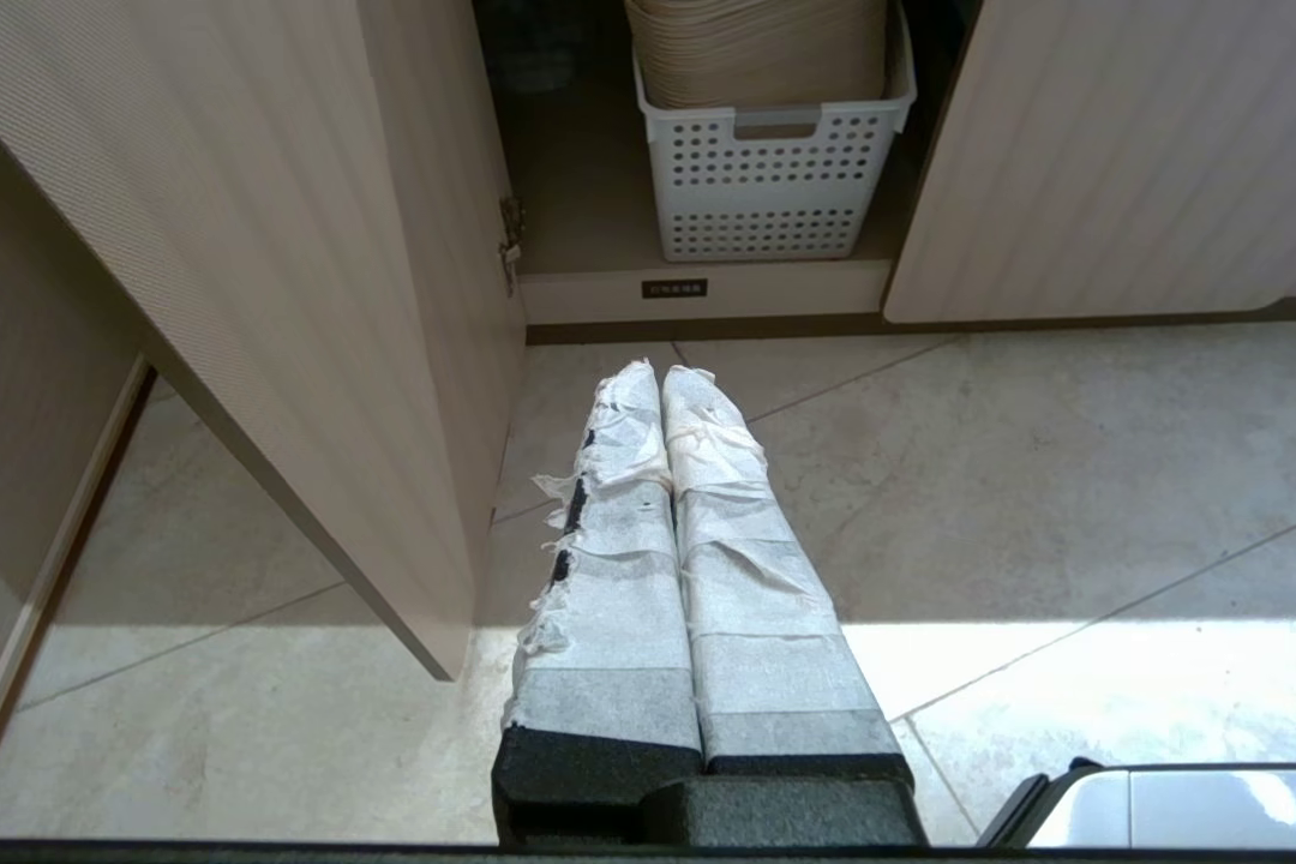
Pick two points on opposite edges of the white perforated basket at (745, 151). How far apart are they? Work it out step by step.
Actual size: about 24.2 cm
Endpoints: (652, 168), (902, 125)
Apparent size = sqrt((902 - 652)^2 + (168 - 125)^2) = 254 px
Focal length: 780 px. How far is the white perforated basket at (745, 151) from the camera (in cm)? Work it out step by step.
Depth = focal length * actual size / apparent size = 780 * 24.2 / 254 = 74.3 cm
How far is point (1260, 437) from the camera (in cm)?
80.2
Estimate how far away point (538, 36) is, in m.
1.12
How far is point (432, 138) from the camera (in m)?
0.57
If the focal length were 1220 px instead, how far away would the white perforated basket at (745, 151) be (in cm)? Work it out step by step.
Depth = focal length * actual size / apparent size = 1220 * 24.2 / 254 = 116.2 cm
